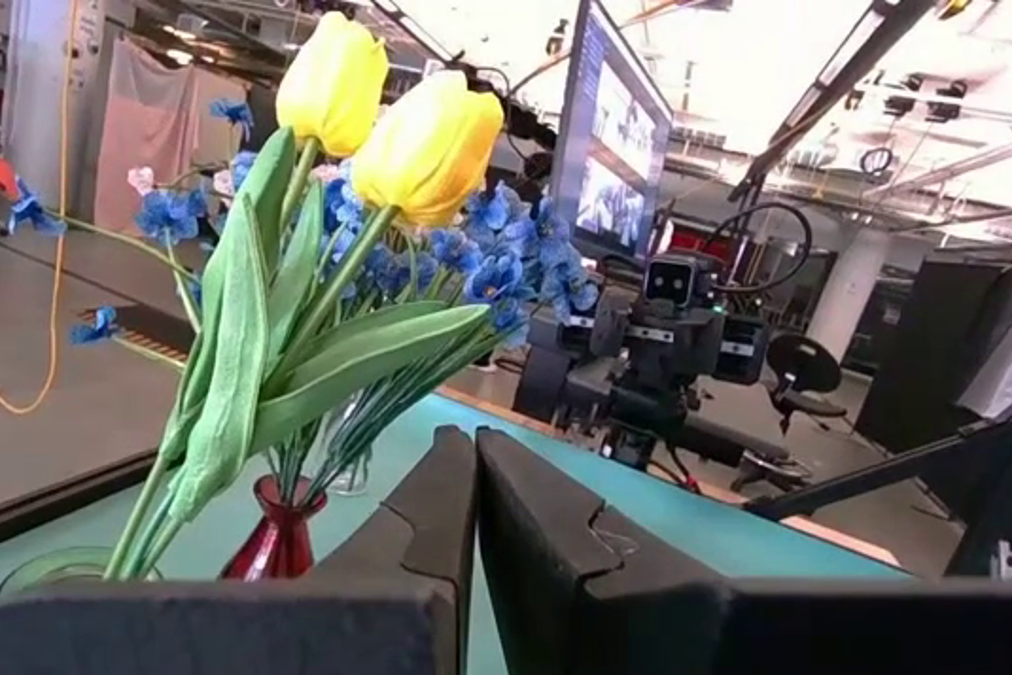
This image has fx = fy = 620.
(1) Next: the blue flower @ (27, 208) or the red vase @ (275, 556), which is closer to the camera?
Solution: Comparing how far the blue flower @ (27, 208) and the red vase @ (275, 556) are from the camera, the nearer is the blue flower.
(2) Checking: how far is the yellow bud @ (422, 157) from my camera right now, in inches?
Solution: The camera is separated from the yellow bud @ (422, 157) by 6.8 in.
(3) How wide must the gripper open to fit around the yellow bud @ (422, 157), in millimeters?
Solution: Edge to edge, the yellow bud @ (422, 157) spans 34 mm.
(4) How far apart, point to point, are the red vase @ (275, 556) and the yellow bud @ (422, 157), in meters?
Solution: Measured point to point, the red vase @ (275, 556) and the yellow bud @ (422, 157) are 0.264 m apart.
